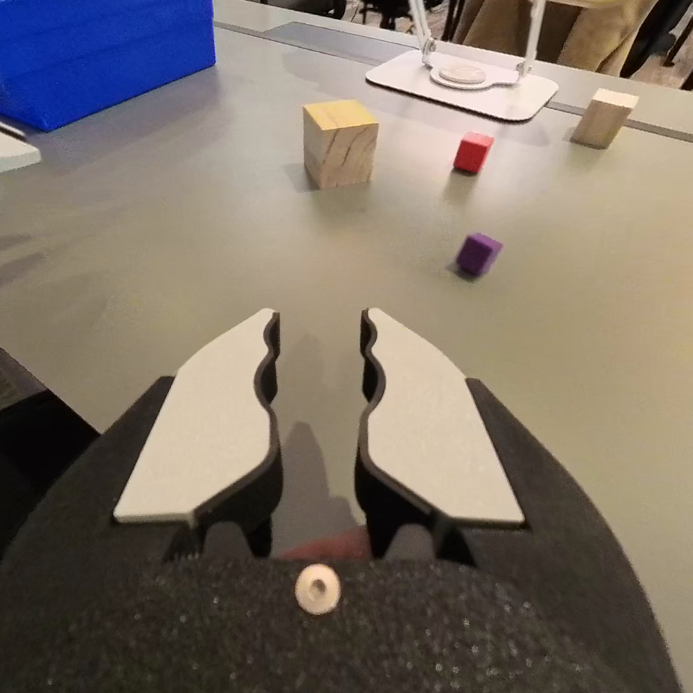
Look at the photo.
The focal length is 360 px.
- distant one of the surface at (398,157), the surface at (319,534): The surface at (398,157).
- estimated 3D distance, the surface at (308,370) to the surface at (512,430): 0.139 meters.
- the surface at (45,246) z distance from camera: 0.252 meters.
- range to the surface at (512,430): 0.082 meters.
